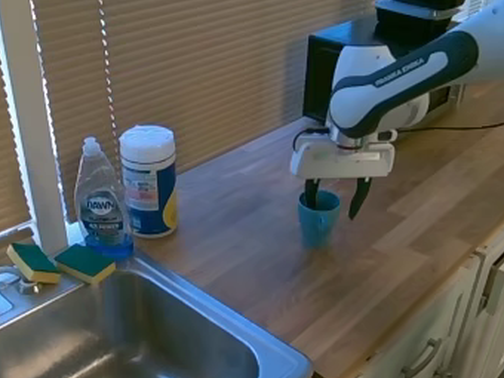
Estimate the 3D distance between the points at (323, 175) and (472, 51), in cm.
38.8
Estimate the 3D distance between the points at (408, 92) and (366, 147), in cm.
25.9
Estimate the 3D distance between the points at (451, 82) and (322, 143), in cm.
30.0
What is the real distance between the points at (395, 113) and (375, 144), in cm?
16.2
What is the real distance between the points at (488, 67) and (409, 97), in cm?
10.7
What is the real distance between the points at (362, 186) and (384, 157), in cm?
6.9
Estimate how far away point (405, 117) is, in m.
0.960
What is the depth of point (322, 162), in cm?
110.4
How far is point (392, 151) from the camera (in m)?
1.114
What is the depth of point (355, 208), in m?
1.175
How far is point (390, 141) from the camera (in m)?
1.094
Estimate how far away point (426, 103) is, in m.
0.971
